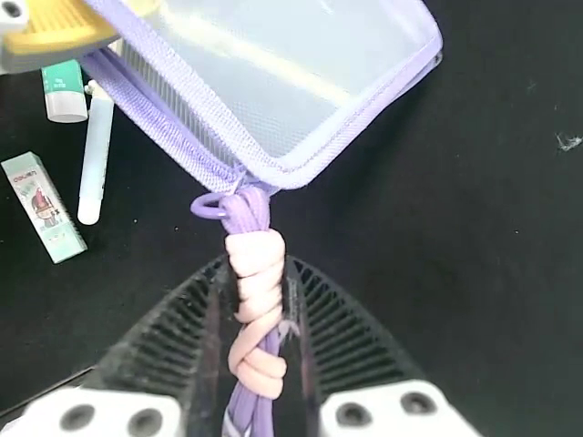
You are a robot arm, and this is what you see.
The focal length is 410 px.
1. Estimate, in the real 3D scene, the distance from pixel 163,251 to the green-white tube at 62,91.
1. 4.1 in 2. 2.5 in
1.
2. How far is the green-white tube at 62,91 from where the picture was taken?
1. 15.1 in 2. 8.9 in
2.
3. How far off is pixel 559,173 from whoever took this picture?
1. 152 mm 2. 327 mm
2.
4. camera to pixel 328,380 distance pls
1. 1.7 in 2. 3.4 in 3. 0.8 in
2.
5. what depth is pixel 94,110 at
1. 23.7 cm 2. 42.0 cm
1.
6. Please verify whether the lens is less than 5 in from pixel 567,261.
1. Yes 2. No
2.
